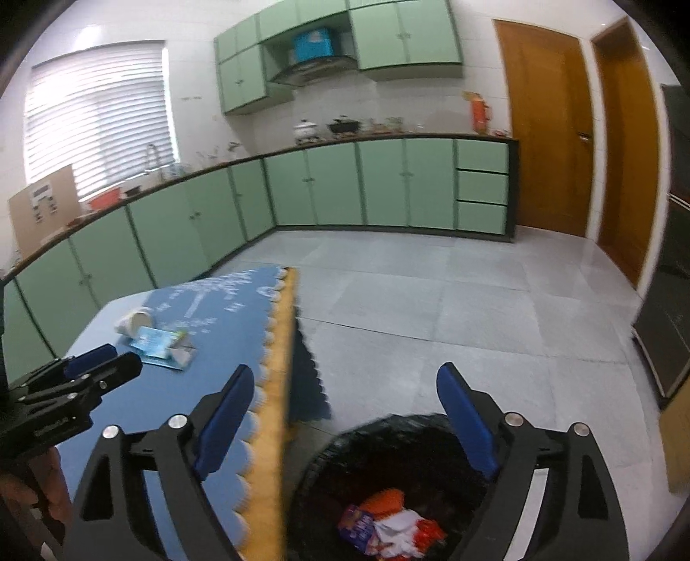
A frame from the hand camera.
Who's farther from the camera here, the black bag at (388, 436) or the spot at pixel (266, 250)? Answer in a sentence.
The spot at pixel (266, 250) lies farther out.
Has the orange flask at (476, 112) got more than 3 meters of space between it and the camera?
No
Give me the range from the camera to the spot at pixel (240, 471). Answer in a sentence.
It's roughly 0.2 meters from the lens.
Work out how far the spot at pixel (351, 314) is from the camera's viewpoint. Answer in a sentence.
It's about 1.2 meters away.
